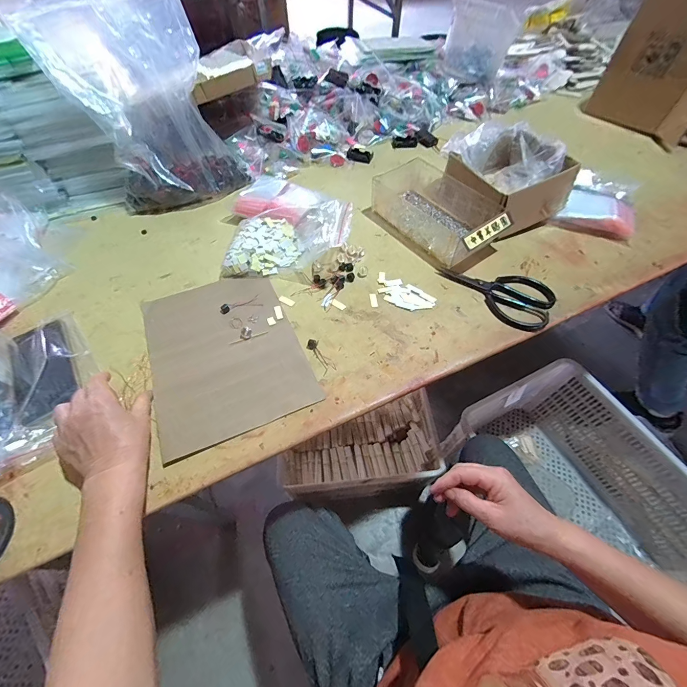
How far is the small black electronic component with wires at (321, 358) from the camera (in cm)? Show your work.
Opposite edges: (308, 339), (329, 369)
True size ≈ 5.2 cm
Size in the image = √((329 − 308)² + (369 − 339)²) = 37 px
Focal length ≈ 330 px
Depth = focal length × true size ÷ size in the image = 330 × 5.2 ÷ 37 = 46.4 cm
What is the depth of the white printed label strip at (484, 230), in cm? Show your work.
Opposite edges: (465, 246), (509, 218)
True size ≈ 8.7 cm
Size in the image = √((509 − 465)² + (246 − 218)²) = 52 px
Depth = focal length × true size ÷ size in the image = 330 × 8.7 ÷ 52 = 55.2 cm
